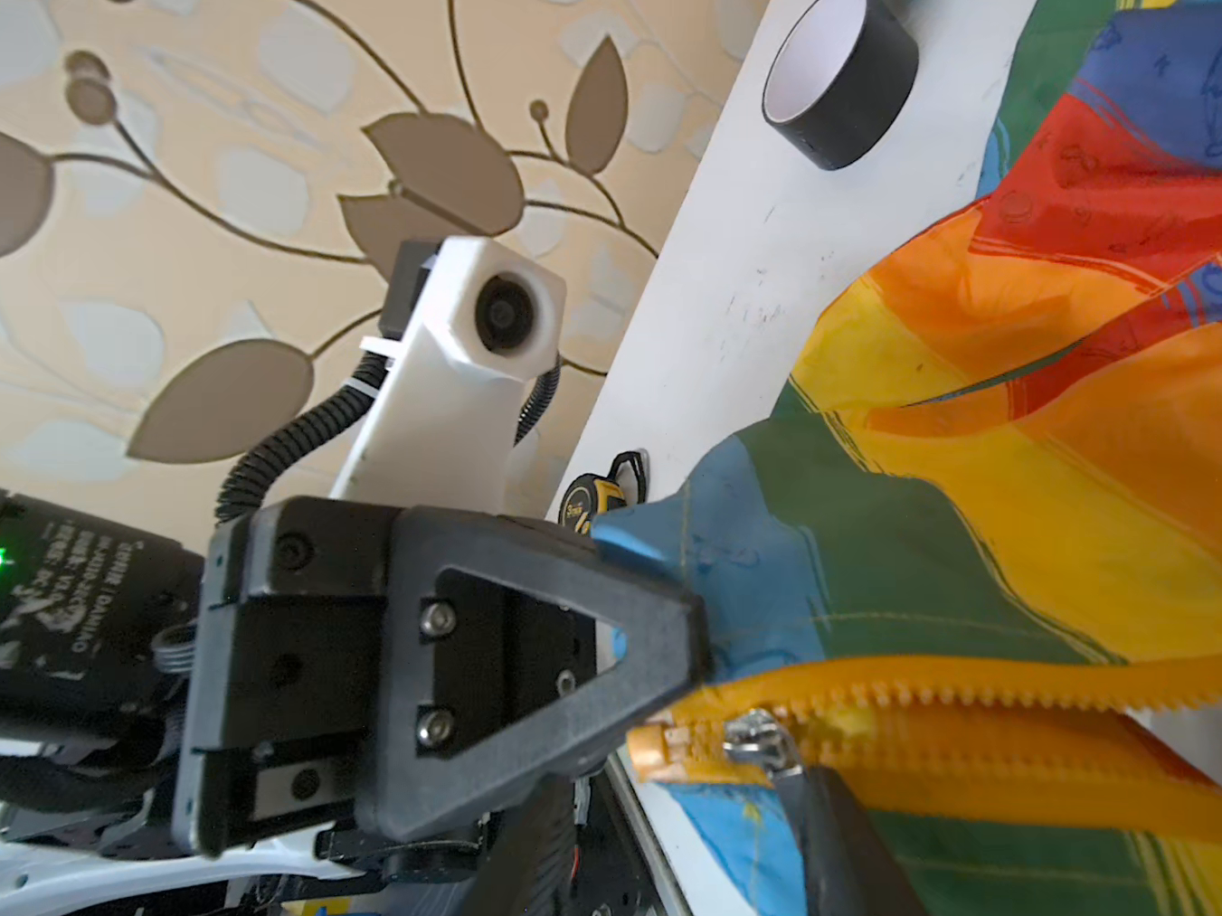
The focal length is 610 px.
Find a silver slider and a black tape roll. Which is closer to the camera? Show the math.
Silver slider: pixel (754, 740), depth ≈ 10.8 cm
Black tape roll: pixel (840, 78), depth ≈ 34.9 cm
Comparison: 10.8 < 34.9
Closer to the camera: silver slider
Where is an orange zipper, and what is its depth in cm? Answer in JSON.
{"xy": [970, 689], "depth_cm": 10.4}
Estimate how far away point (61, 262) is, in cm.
44.5
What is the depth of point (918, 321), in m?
0.27
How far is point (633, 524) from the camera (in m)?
0.14
